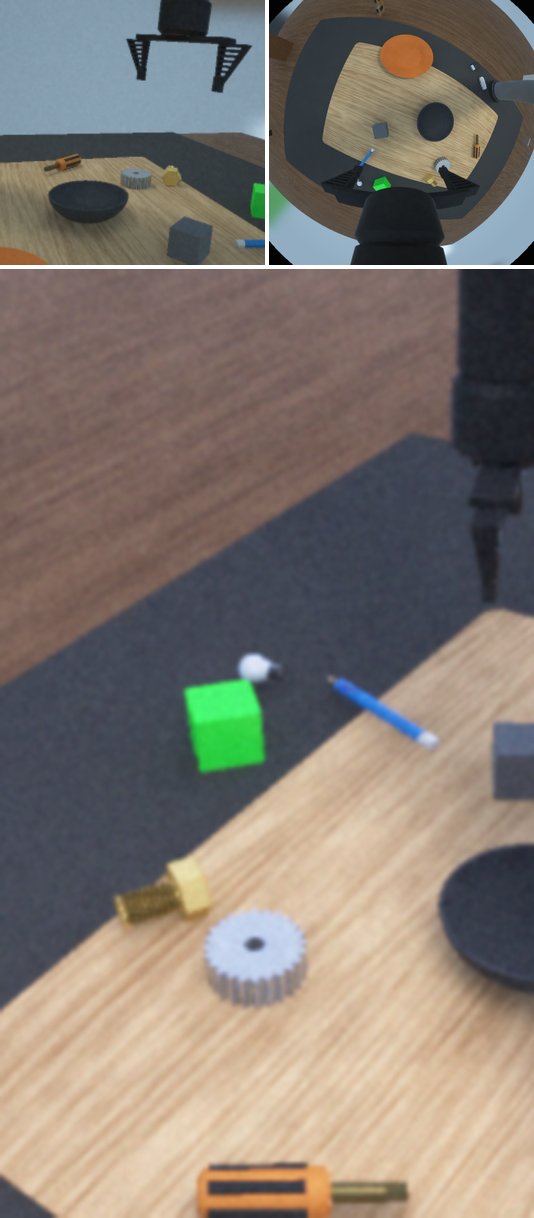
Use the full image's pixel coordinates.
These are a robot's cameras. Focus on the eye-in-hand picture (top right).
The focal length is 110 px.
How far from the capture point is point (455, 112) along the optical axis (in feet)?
0.990

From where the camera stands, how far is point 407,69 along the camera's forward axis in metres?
0.262

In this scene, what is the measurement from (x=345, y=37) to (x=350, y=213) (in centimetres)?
267.7

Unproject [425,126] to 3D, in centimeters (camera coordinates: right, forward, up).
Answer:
(7.0, 30.6, 1.7)

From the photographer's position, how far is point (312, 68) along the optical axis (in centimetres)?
24.6

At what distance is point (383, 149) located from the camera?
0.323 meters

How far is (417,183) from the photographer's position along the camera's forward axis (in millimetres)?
364

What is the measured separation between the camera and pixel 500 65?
1.001 metres

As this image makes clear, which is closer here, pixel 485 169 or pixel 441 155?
pixel 441 155

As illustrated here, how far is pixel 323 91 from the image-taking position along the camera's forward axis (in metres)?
0.273

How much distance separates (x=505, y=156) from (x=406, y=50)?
0.667 m

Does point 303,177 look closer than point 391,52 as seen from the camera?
No

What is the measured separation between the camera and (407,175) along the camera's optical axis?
349 mm

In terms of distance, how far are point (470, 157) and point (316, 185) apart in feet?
8.021

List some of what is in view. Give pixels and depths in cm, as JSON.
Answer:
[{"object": "bolt", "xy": [430, 180], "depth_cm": 32.2}, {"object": "bowl", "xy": [435, 121], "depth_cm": 30.3}, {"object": "gear", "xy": [441, 162], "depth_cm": 31.8}, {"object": "pen", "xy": [367, 156], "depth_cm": 31.8}, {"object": "bulb", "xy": [359, 181], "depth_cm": 33.9}, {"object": "plate", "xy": [407, 55], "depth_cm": 25.4}]

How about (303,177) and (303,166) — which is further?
(303,177)

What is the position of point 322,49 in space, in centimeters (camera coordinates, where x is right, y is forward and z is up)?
(-29.5, 23.0, 30.8)

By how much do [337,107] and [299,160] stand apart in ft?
1.194
